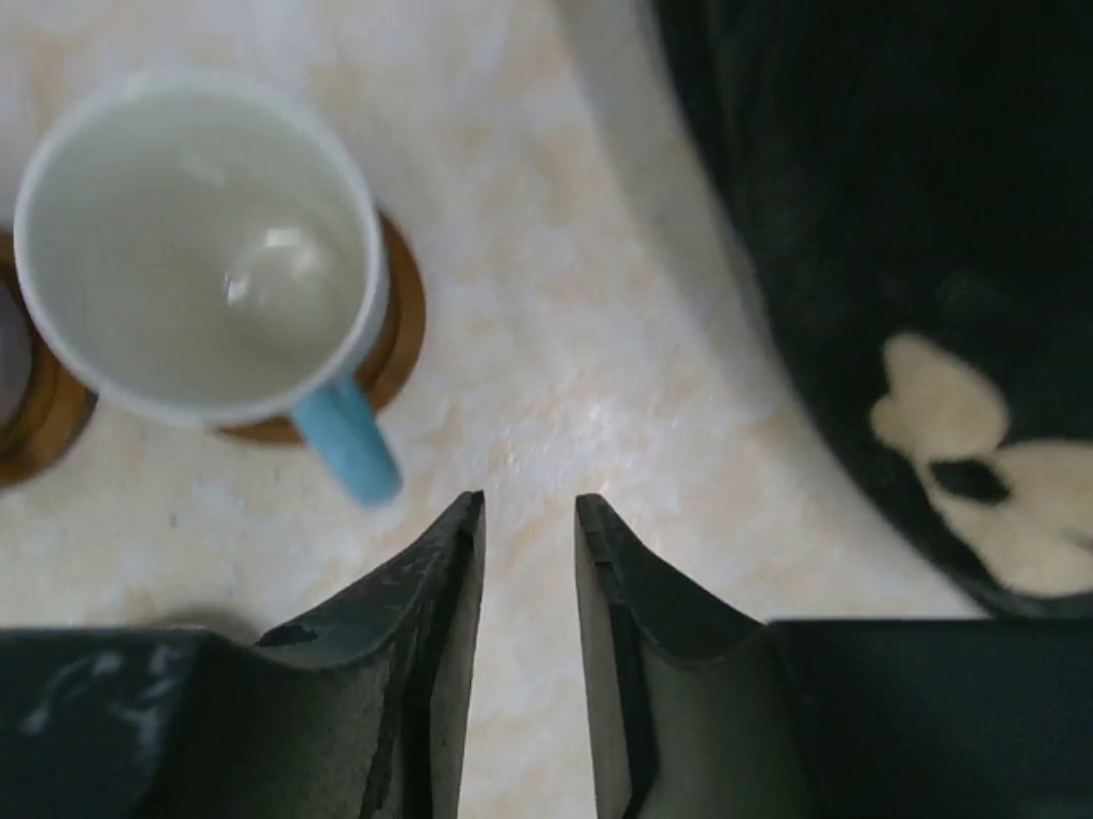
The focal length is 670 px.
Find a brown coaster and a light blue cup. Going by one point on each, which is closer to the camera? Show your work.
Brown coaster: pixel (385, 371), depth ≈ 26.8 cm
Light blue cup: pixel (202, 263), depth ≈ 24.0 cm
Comparison: 24.0 < 26.8
Answer: light blue cup
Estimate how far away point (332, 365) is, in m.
0.167
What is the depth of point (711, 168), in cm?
27.2
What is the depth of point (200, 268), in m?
0.238
